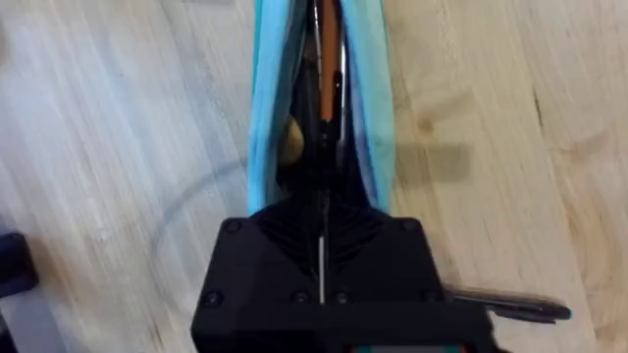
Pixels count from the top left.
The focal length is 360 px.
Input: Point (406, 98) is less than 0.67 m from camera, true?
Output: Yes.
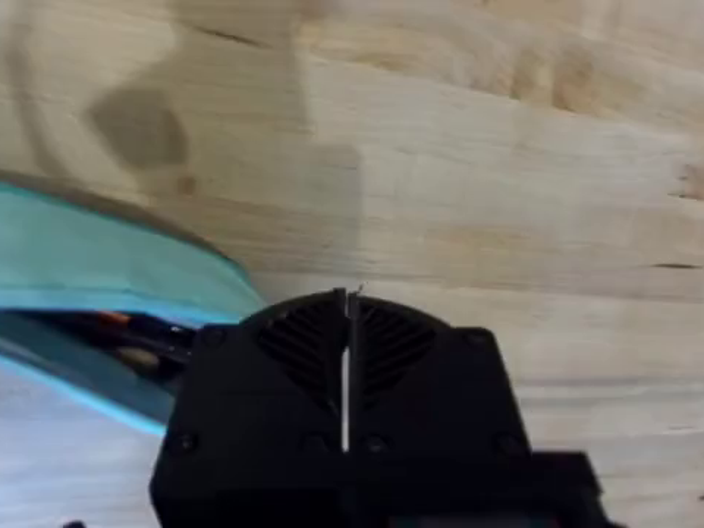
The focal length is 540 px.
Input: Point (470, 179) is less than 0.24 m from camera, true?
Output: No.
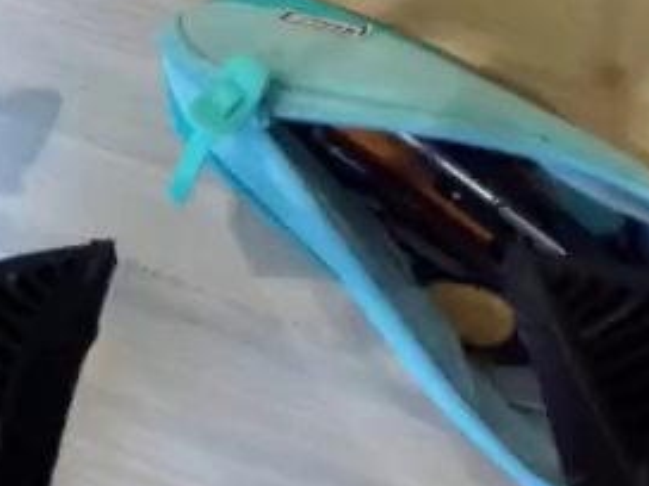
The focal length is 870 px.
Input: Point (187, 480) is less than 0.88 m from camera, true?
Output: Yes.
